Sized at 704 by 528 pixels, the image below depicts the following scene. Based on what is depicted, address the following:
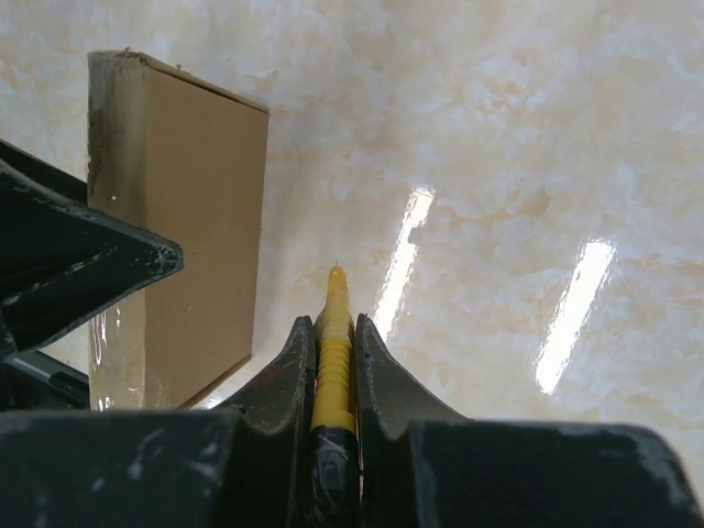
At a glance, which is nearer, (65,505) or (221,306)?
(65,505)

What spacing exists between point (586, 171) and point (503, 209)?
0.06 m

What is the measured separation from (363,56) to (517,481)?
31.2 cm

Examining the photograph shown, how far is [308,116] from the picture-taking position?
31.5 cm

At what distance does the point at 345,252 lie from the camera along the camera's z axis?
32.4 cm

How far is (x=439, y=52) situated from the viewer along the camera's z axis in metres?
0.28

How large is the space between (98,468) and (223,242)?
0.27 meters

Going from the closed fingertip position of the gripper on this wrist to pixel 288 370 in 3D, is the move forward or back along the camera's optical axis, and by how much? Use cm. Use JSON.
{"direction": "back", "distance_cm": 5.2}

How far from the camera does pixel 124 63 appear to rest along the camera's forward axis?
199 millimetres

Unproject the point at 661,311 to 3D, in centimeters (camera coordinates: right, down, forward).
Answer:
(19.7, 2.8, 27.1)

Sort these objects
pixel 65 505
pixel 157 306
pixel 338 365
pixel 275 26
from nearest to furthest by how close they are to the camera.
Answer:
pixel 65 505 < pixel 338 365 < pixel 157 306 < pixel 275 26

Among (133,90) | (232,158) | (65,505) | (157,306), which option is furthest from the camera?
(232,158)

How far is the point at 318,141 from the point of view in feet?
1.04

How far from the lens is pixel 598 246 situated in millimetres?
276

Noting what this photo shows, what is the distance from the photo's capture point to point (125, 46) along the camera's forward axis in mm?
348

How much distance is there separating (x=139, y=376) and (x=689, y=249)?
0.33 m

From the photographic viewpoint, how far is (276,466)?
0.174 feet

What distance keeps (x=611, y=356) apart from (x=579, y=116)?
15.8cm

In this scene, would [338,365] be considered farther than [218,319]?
No

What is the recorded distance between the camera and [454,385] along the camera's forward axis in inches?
12.45

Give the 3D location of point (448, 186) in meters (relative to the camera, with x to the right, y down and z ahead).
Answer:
(0.066, -0.056, 0.296)

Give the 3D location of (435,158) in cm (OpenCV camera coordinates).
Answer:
(5.7, -7.4, 29.5)

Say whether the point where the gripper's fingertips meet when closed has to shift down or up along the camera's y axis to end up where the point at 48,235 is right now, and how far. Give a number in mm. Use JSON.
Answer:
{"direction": "up", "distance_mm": 32}

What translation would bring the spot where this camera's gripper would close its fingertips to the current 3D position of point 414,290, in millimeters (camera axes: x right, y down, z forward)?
(49, -3, 165)

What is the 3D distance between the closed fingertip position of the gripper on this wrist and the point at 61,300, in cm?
11.7

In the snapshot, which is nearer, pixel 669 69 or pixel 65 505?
pixel 65 505

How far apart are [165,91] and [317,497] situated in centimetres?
20.6
